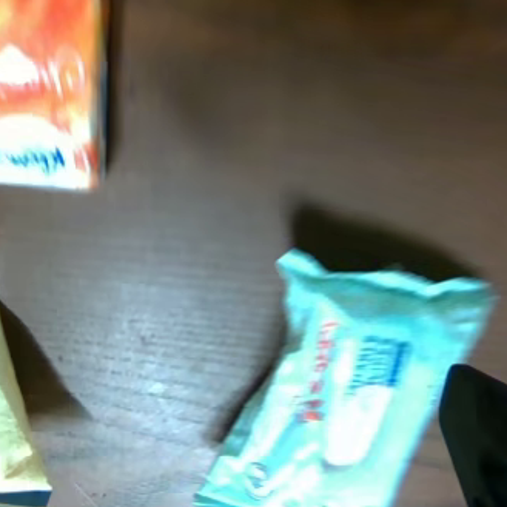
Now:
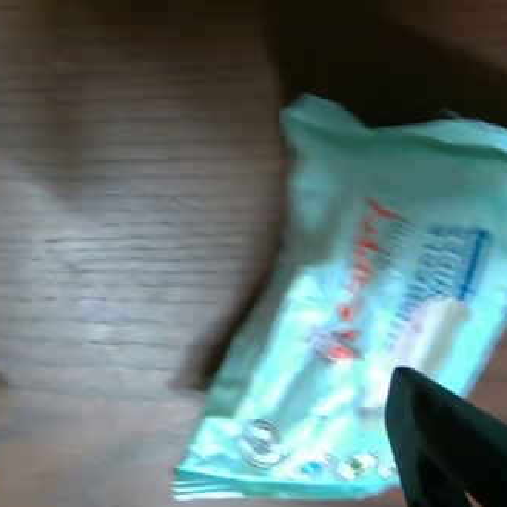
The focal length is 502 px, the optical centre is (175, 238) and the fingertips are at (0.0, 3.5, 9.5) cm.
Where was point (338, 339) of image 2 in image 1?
[309, 406]
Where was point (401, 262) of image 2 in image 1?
[347, 357]
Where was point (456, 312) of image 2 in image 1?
[388, 394]
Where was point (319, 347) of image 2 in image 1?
[297, 411]
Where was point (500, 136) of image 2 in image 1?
[420, 284]
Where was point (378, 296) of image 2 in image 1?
[333, 378]
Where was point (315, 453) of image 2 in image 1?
[294, 491]
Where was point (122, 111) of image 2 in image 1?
[185, 246]
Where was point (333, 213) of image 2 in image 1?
[304, 322]
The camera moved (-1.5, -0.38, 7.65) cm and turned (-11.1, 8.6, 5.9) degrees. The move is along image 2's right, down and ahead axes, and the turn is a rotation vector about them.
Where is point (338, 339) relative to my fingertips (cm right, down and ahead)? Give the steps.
Same point in image 1: (309, 406)
Lens distortion: small
With the camera's turn undone = (309, 406) rotated by (11.1, -8.6, -5.9) degrees = (237, 290)
Shift in x = 237 - 338 = -101 px
Pixels from centre = 237 - 175 = 62 px
Depth = (focal length × move right - pixels from centre × move ahead) / shift = (502 × (-1.5) - 62 × 7.65) / (-101) = (-753 - 474.3) / (-101) = -1227.3 / (-101) = 12.2 cm
Right of the camera = (x - centre x) × depth / focal length = (338 - 175) × 12.2 / 502 = 4.0 cm
Down from the camera = (y - centre y) × depth / focal length = (339 - 238) × 12.2 / 502 = 2.5 cm
Offset = (right, down, depth) - fingertips = (4.0, 2.5, 12.2) - (0.0, 3.5, 9.5) = (4.0, -1.0, 2.7) cm
Is that point where the fingertips would close? no
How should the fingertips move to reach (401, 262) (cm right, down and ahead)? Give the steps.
Same point in image 1: (347, 357)
Lens distortion: small
With the camera's turn undone = (347, 357) rotated by (11.1, -8.6, -5.9) degrees = (269, 242)
Shift in x = 269 - 401 = -132 px
Pixels from centre = 269 - 175 = 94 px
Depth = (focal length × move right - pixels from centre × move ahead) / shift = (502 × (-1.5) - 94 × 7.65) / (-132) = (-753 - 719.1) / (-132) = -1472.1 / (-132) = 11.2 cm
Right of the camera = (x - centre x) × depth / focal length = (401 - 175) × 11.2 / 502 = 5.0 cm
Down from the camera = (y - centre y) × depth / focal length = (262 - 238) × 11.2 / 502 = 0.5 cm
Offset = (right, down, depth) - fingertips = (5.0, 0.5, 11.2) - (0.0, 3.5, 9.5) = (5.0, -3.0, 1.7) cm
Is that point where the fingertips would close? no
